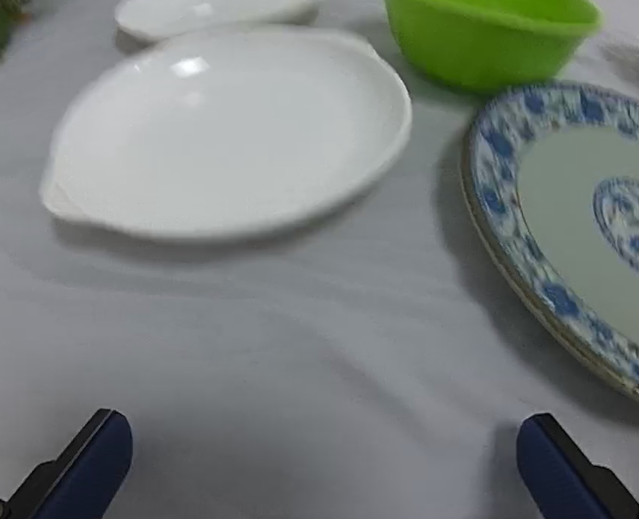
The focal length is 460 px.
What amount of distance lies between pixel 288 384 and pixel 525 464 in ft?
0.221

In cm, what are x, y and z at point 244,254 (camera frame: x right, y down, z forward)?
(-2.5, -0.2, 15.2)

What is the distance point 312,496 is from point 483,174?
0.114 meters

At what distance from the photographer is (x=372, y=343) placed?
0.133m

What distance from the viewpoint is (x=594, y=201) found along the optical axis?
169mm

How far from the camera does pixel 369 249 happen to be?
154mm

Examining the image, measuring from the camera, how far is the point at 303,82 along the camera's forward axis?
21.7cm

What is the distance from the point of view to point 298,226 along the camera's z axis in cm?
16.0

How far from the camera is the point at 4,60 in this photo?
0.902 ft

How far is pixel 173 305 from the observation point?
0.459ft

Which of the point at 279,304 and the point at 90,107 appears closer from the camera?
the point at 279,304

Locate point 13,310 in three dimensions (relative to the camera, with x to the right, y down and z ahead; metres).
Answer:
(-0.109, 0.017, 0.138)

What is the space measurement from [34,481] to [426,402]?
9.9cm

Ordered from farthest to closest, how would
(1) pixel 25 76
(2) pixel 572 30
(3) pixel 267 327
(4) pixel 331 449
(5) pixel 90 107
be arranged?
(1) pixel 25 76 > (5) pixel 90 107 > (2) pixel 572 30 > (3) pixel 267 327 > (4) pixel 331 449

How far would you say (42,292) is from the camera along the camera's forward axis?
0.143 m

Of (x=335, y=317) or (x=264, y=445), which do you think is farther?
(x=335, y=317)

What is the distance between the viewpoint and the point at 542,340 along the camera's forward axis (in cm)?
13.2

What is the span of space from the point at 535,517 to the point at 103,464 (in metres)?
0.109

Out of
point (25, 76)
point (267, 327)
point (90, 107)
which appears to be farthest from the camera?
point (25, 76)

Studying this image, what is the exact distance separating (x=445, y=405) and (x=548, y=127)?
0.463 ft

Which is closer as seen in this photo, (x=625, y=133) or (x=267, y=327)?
(x=267, y=327)

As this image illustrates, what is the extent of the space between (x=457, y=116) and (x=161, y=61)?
0.488 ft

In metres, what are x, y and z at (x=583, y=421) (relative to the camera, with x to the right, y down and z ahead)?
(0.078, 0.047, 0.114)
